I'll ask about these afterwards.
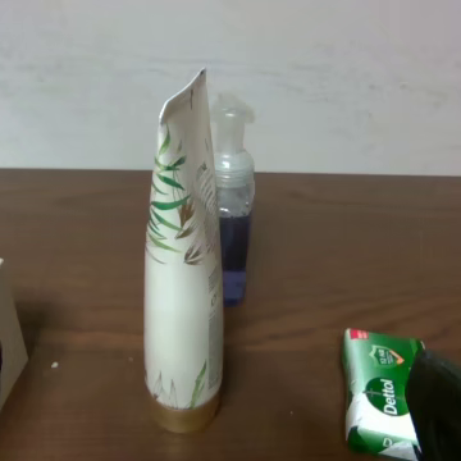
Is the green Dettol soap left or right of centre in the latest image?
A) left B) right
B) right
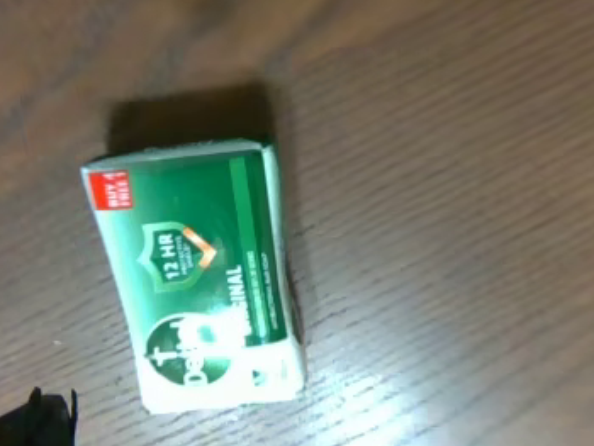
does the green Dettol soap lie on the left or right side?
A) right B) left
B) left
